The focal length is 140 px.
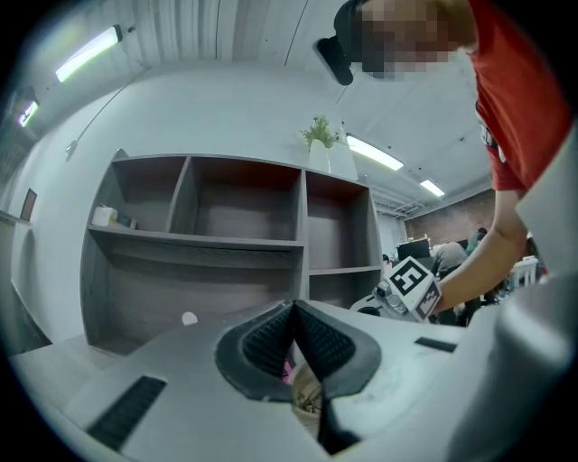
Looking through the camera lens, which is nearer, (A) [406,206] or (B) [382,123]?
(B) [382,123]

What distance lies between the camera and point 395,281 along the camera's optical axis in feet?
0.634

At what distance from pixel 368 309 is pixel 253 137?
691 mm

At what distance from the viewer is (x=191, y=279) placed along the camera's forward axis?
331 mm

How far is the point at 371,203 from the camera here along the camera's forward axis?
0.420 meters

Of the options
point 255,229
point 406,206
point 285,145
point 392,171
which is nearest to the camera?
point 255,229

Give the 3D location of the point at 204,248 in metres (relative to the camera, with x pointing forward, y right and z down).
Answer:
(0.346, -0.242, 0.051)

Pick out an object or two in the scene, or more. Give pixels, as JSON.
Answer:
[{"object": "case", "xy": [307, 396]}]

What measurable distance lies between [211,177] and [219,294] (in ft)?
1.168

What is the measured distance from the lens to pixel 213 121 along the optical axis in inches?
18.75

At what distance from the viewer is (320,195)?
49.3 cm

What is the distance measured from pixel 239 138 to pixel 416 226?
531.1 centimetres

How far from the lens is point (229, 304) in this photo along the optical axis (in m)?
0.347

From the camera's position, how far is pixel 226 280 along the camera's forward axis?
35.9 cm

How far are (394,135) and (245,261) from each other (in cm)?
269.5

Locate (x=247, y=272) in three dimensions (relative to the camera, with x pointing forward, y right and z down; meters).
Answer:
(0.378, -0.127, 0.122)

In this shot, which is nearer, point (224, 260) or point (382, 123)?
point (224, 260)

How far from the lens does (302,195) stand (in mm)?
345
